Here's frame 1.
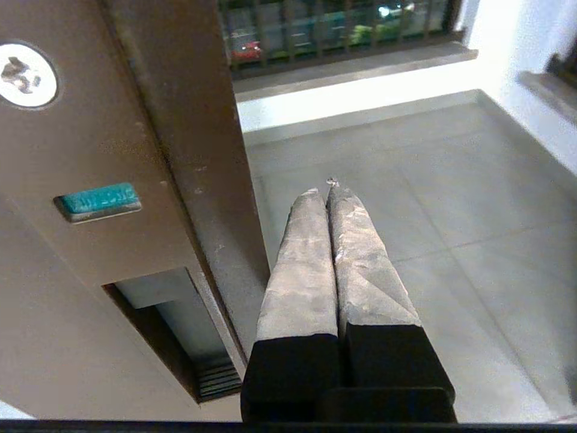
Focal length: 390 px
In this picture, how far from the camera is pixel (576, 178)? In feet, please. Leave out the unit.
5.2
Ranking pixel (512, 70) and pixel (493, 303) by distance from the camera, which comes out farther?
pixel (512, 70)
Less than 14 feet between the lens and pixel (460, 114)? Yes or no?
Yes.
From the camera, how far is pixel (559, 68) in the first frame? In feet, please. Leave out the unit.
5.3
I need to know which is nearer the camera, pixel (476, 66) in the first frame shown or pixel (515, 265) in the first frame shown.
pixel (515, 265) in the first frame shown
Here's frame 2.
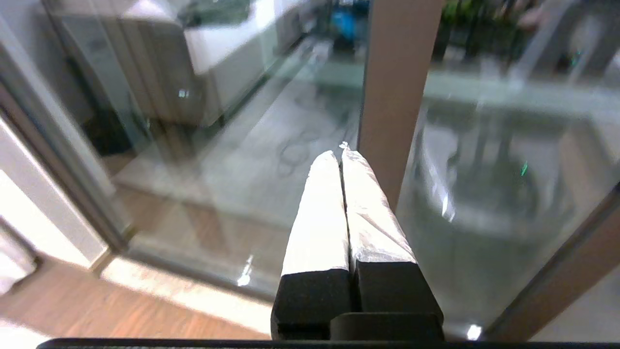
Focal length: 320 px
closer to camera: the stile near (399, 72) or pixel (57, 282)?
stile near (399, 72)
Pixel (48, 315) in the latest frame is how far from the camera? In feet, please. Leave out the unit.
3.6
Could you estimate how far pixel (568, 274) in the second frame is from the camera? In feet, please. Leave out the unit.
2.2
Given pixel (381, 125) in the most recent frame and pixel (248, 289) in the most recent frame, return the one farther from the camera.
pixel (248, 289) in the most recent frame
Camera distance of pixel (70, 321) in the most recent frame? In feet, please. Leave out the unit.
3.5
